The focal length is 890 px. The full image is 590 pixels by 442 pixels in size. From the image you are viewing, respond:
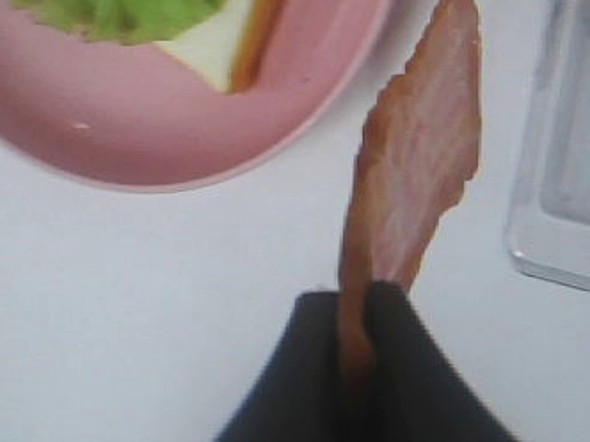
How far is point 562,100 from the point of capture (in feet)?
0.96

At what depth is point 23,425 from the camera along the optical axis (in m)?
0.40

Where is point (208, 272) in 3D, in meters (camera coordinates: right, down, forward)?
(-0.033, 0.020, 0.352)

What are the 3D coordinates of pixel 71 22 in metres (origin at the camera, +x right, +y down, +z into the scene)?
(-0.078, -0.070, 0.309)

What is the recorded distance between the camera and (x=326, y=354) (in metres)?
0.10

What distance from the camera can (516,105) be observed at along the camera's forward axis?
0.981ft

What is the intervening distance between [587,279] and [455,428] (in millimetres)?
238

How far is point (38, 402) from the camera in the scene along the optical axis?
0.39 metres

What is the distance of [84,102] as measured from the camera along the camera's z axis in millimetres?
341

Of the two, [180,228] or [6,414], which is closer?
[180,228]

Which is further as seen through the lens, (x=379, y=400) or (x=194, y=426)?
(x=194, y=426)

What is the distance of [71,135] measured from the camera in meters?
0.34

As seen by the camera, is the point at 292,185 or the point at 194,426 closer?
the point at 292,185

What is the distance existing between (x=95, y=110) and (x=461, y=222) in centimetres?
14.4

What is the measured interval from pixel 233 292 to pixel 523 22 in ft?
0.49

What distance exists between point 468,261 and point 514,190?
3.1cm

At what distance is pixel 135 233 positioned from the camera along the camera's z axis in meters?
0.36

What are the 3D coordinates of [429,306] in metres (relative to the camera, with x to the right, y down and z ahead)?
(0.049, 0.031, 0.327)

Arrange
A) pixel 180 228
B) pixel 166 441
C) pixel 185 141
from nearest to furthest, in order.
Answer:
pixel 185 141
pixel 180 228
pixel 166 441

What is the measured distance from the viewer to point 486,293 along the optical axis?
320 millimetres

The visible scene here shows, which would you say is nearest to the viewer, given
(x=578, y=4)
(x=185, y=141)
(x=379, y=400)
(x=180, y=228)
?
(x=379, y=400)

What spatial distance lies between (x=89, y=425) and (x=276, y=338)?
0.10 m

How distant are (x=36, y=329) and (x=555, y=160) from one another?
223 mm
